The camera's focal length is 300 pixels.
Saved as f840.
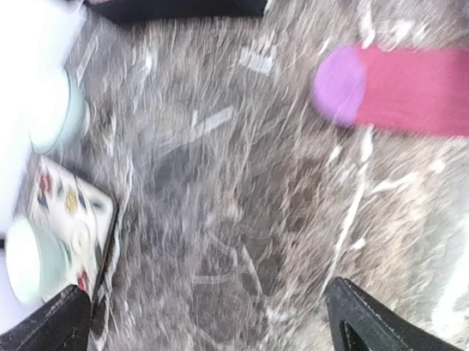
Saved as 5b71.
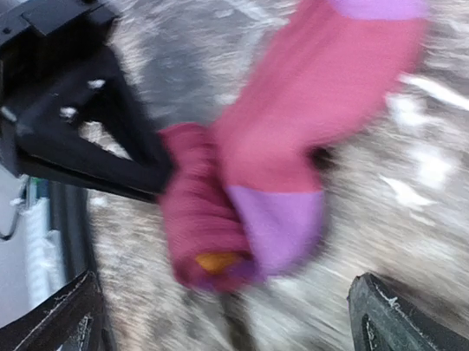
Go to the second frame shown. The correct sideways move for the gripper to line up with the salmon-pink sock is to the right.
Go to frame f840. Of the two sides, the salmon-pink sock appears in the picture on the right.
